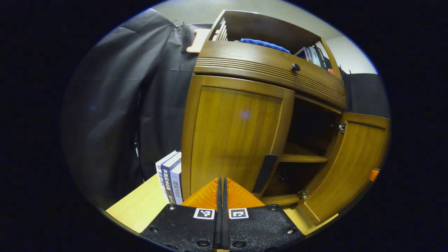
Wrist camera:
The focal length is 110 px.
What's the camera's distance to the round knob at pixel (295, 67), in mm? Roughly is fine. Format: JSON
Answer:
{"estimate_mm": 219}
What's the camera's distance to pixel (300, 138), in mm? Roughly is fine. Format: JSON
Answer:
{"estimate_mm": 508}
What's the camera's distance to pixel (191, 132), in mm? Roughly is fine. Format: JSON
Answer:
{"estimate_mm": 277}
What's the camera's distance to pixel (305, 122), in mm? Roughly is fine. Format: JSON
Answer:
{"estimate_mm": 482}
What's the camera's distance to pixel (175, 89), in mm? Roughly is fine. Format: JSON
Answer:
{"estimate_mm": 635}
